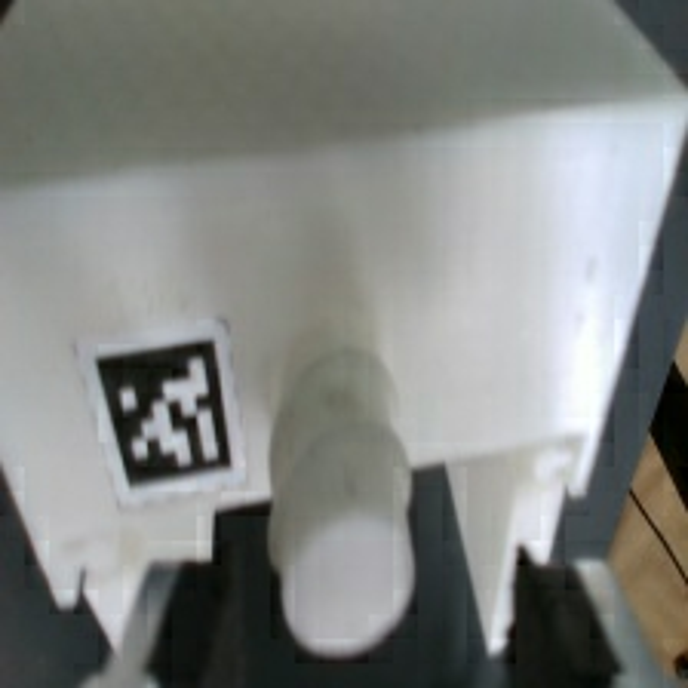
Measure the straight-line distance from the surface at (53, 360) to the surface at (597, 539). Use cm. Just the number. 37.5
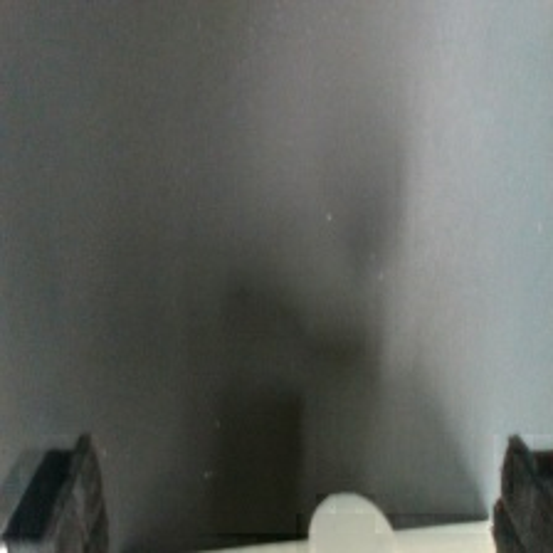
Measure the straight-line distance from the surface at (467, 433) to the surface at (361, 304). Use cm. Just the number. 4.5
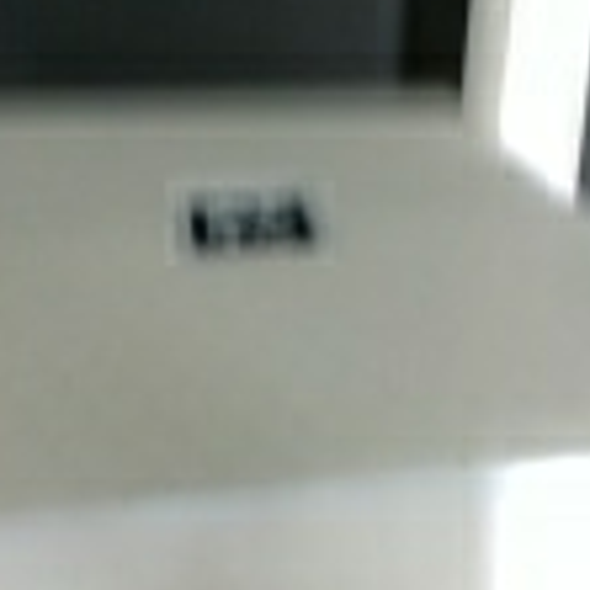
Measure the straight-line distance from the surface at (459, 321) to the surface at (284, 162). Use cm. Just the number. 4.2
